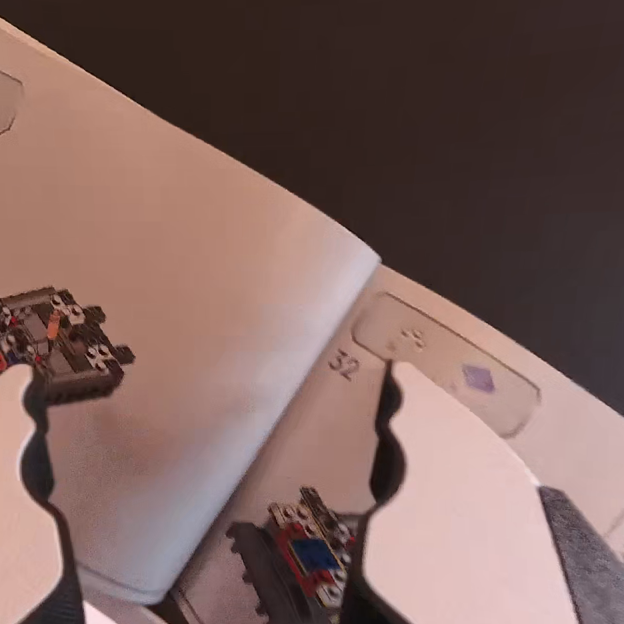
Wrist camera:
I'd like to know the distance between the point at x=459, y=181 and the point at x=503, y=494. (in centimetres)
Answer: Roughly 10.4 centimeters
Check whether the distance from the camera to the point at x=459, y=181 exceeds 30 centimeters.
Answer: No
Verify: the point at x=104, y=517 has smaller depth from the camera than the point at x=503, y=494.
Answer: No
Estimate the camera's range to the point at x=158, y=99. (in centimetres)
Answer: Roughly 16.9 centimeters
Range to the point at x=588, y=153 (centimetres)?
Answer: Roughly 17.3 centimeters
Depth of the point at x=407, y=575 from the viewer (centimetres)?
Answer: Roughly 7.1 centimeters
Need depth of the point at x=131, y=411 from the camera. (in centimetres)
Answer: Roughly 14.7 centimeters
